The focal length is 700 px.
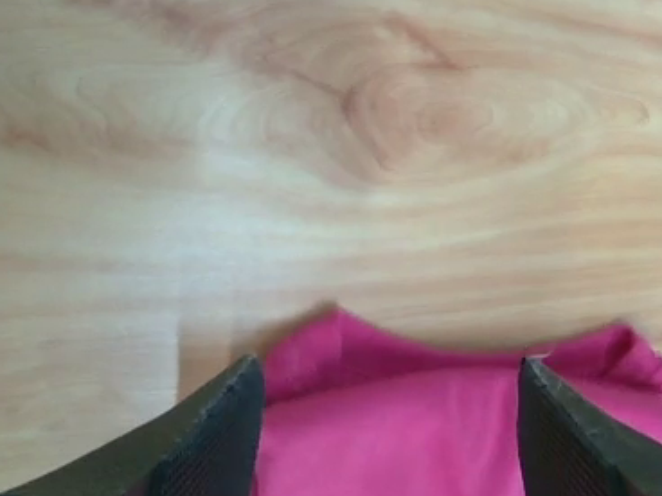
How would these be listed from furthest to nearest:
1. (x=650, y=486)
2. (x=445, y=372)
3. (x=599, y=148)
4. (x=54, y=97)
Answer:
(x=599, y=148) → (x=445, y=372) → (x=54, y=97) → (x=650, y=486)

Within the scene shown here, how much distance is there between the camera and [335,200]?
241 mm

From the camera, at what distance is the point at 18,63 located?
18.8cm

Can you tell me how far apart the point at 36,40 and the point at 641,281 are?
27.5 centimetres

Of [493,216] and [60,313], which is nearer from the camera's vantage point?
[60,313]

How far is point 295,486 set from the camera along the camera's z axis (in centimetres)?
22.0

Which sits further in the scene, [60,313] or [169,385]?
[169,385]

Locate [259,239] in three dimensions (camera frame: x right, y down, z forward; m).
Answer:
(-0.023, -0.002, 0.233)

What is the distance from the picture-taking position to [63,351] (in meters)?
0.21

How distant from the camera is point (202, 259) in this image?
0.23 m

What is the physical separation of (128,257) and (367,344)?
0.09 m

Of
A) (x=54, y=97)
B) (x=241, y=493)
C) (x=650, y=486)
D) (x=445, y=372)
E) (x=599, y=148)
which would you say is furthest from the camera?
(x=599, y=148)

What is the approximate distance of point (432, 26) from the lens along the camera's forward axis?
23.8cm

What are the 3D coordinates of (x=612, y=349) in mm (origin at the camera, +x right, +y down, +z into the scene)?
(134, 48, 323)

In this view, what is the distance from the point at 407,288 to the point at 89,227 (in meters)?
0.12

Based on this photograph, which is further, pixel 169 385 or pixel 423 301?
pixel 423 301

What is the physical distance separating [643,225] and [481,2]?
14.1cm

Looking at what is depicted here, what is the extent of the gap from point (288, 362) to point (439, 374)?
0.06m

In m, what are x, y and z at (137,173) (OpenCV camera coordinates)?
(-0.055, -0.021, 0.209)

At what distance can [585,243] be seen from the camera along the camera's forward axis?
304mm

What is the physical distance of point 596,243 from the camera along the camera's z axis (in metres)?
0.31

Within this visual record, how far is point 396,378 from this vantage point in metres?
0.25

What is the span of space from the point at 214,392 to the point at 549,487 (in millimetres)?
59
